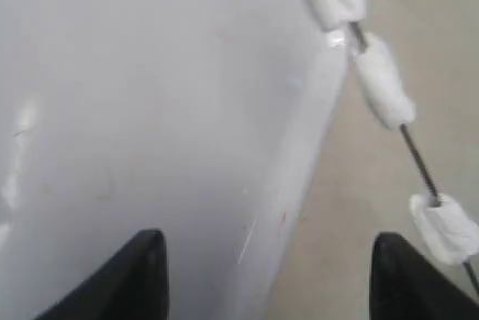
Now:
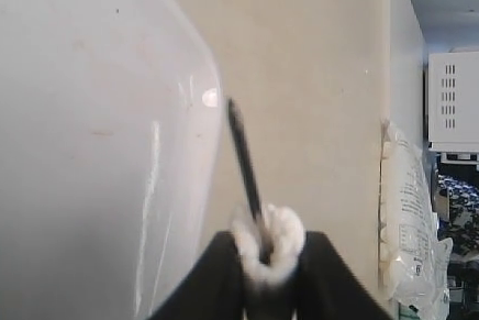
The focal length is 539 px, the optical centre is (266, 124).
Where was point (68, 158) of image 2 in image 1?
[196, 53]
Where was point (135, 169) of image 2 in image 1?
[255, 85]
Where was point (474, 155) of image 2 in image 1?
out of view
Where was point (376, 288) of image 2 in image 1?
out of view
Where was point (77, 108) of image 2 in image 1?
[207, 18]
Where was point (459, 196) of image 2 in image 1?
out of view
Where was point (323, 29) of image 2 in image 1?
out of view
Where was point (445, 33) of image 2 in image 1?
out of view
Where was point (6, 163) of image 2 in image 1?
[146, 36]
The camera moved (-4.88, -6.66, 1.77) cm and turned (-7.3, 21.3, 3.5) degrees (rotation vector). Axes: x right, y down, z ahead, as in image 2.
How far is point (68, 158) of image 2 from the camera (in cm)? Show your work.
Match in image 1: (196, 53)
Lens distortion: small
Without the rotation = (196, 53) rotated by (7.3, -21.3, -3.5) degrees = (-42, -22)
Disparity in y = -22 - 158 = -180 px
Pixels from centre = -22 - 124 = -146 px
Depth = (focal length * move down - pixels from centre * move ahead) / disparity = (539 * (-6.66) - (-146) * 1.77) / (-180) = (-3589.74 - (-258.42)) / (-180) = -3331.32 / (-180) = 18.5 cm
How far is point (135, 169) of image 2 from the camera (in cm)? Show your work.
Match in image 1: (255, 85)
Lens distortion: small
Without the rotation = (255, 85) rotated by (7.3, -21.3, -3.5) degrees = (36, 15)
Disparity in y = 15 - 169 = -154 px
Pixels from centre = 15 - 124 = -109 px
Depth = (focal length * move down - pixels from centre * move ahead) / disparity = (539 * (-6.66) - (-109) * 1.77) / (-154) = (-3589.74 - (-192.93)) / (-154) = -3396.81 / (-154) = 22.1 cm
